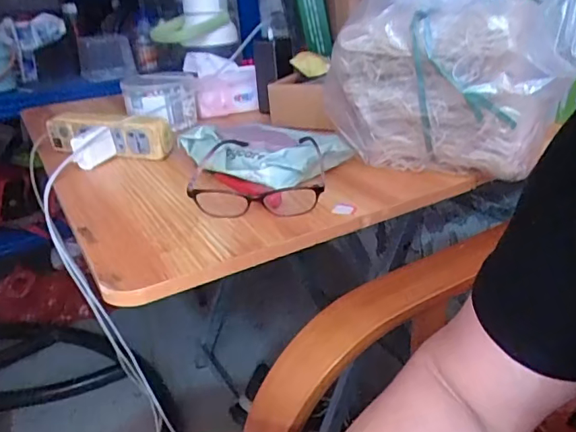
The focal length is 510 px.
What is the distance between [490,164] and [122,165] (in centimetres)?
48.7

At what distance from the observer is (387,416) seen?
0.354 m

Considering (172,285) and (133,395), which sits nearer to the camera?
(172,285)

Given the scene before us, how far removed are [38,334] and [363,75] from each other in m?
1.267

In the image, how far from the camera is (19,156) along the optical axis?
6.318 feet

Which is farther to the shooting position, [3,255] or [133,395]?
[3,255]

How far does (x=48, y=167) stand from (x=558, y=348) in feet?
2.742

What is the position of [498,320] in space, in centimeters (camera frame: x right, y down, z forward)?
(13.3, 6.6, 32.1)

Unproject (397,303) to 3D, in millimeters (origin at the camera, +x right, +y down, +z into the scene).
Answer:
(119, 95, 559)

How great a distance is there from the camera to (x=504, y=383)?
13.10 inches

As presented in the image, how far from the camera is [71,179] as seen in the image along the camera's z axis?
0.687m

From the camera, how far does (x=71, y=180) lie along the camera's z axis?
68.1cm

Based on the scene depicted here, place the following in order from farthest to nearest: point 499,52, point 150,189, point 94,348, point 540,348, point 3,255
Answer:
point 3,255 > point 94,348 > point 150,189 > point 499,52 > point 540,348

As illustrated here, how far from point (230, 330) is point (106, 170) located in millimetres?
746

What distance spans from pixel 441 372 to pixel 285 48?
68.3 centimetres

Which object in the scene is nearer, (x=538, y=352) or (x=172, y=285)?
(x=538, y=352)

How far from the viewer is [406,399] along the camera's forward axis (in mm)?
363

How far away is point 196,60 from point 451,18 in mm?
543

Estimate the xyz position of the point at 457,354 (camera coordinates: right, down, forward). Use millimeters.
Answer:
(122, 99, 365)

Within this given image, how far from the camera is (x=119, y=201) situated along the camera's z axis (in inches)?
24.08

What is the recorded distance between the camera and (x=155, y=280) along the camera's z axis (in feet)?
1.450

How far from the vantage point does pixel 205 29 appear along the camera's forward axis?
1002 millimetres

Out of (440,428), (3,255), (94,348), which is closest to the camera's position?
(440,428)
